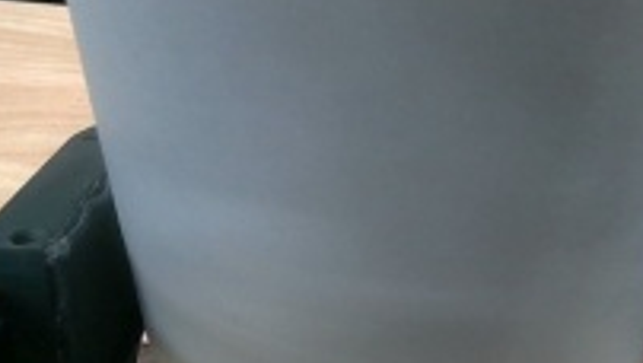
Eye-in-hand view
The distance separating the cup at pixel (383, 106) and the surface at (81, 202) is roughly 41 mm.
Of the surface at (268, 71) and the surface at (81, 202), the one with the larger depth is the surface at (81, 202).
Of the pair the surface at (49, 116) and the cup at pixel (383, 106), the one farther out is the surface at (49, 116).
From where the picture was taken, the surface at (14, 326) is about 70 mm away.
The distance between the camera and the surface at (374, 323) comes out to 62 mm.
